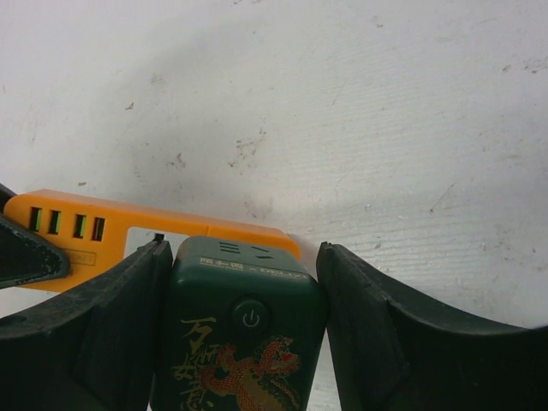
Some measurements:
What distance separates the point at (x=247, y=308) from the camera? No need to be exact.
12 cm

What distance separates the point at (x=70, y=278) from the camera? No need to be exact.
19 cm

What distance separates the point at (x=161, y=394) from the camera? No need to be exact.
11 cm

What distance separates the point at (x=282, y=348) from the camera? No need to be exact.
12 cm

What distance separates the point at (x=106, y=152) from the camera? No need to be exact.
36 cm

